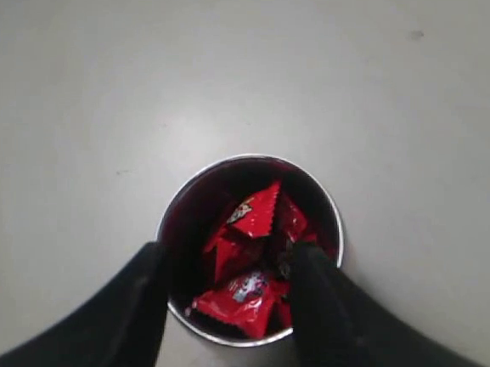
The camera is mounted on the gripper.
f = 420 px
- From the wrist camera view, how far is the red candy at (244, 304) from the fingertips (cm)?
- ~3.0 cm
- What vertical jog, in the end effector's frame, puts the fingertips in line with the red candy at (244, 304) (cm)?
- down: 2.5 cm
